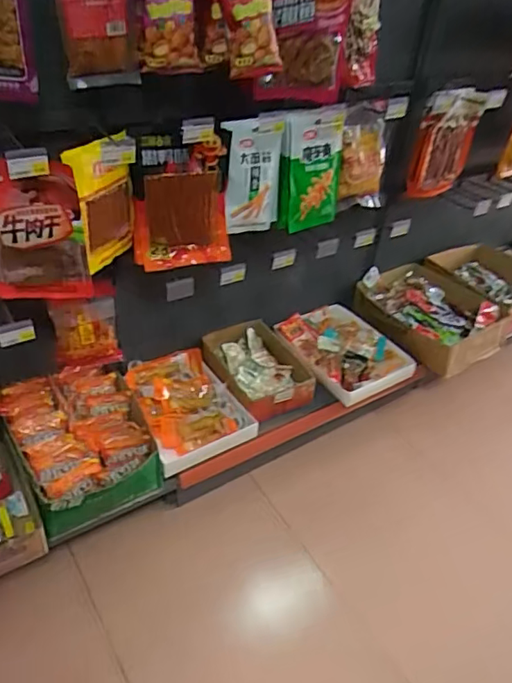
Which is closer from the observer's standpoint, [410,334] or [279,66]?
[279,66]

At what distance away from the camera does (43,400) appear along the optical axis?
1.30 meters

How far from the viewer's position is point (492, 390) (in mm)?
1878

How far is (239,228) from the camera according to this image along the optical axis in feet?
3.95

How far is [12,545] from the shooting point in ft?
3.49

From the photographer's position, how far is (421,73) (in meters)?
1.46

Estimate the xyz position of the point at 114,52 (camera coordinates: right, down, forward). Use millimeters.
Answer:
(-232, -473, 895)

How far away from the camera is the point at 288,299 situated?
5.221 ft

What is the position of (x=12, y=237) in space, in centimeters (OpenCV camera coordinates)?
(-42.8, -18.2, 96.0)

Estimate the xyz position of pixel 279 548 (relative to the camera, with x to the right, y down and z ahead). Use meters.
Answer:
(0.061, 0.545, 1.438)

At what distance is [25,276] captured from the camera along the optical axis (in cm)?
99.8

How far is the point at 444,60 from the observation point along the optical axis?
1.49 meters

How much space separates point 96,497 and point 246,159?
0.75 m

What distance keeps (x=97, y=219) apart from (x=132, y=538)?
0.80 m

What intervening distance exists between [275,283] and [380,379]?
16.37 inches

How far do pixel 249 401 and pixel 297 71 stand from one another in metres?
0.77

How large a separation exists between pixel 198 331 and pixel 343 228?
468mm

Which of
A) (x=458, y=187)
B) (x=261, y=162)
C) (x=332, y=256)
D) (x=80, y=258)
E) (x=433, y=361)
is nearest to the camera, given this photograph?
(x=80, y=258)

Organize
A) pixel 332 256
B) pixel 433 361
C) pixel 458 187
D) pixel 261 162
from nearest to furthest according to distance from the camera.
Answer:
pixel 261 162 < pixel 332 256 < pixel 433 361 < pixel 458 187

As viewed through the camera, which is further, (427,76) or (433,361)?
(433,361)

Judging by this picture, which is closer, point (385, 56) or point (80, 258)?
point (80, 258)

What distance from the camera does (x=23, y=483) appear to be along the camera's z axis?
1.15 metres

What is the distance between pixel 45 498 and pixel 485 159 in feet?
5.15
